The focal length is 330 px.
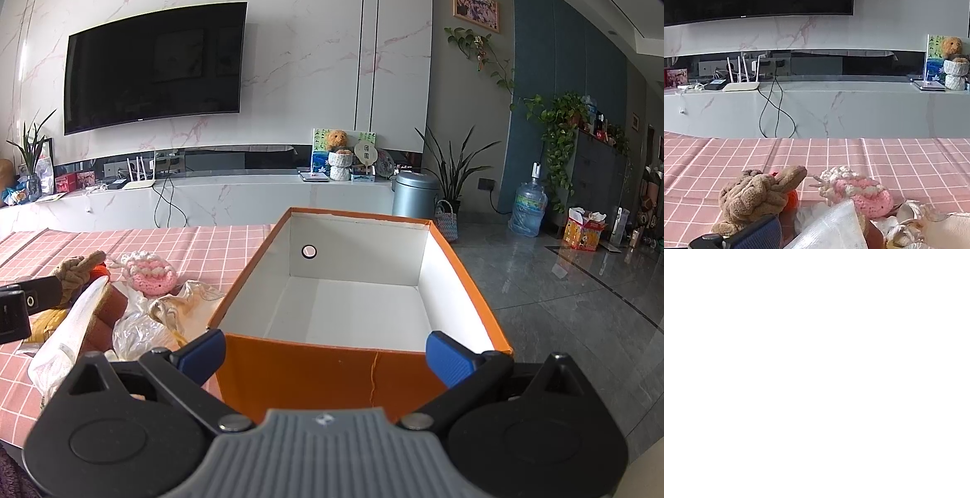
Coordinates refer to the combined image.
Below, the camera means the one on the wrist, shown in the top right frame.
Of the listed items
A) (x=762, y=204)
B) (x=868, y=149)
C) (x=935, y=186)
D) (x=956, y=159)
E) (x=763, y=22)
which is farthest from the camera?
(x=763, y=22)

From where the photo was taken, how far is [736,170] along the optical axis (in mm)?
579

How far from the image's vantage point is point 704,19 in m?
1.761

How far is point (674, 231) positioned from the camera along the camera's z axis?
402 millimetres

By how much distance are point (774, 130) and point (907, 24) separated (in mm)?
956

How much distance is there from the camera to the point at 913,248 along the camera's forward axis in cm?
25.5

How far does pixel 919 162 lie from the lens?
0.575 m

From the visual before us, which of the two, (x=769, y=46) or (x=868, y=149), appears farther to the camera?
(x=769, y=46)

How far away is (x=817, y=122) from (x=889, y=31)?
66.4 centimetres

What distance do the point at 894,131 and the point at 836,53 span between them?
1.861 ft

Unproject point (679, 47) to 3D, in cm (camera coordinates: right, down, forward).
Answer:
(-90.6, -49.4, 192.8)

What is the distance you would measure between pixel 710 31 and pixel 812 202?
1706 mm

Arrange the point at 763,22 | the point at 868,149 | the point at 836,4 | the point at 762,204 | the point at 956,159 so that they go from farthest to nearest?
the point at 763,22 → the point at 836,4 → the point at 868,149 → the point at 956,159 → the point at 762,204

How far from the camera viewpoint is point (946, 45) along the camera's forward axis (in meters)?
1.684

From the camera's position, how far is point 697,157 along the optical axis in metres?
0.636

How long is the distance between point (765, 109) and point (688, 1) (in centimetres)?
81.9

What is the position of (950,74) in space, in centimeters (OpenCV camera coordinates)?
(73.6, -28.6, 168.7)

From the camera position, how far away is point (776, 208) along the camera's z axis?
34.7 centimetres

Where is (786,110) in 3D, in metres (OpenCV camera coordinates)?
(-0.159, -0.073, 1.706)

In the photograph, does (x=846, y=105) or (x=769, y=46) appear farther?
(x=769, y=46)

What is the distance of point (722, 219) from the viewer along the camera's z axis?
1.409ft

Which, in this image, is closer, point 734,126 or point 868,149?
point 868,149

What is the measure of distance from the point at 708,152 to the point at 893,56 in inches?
55.91
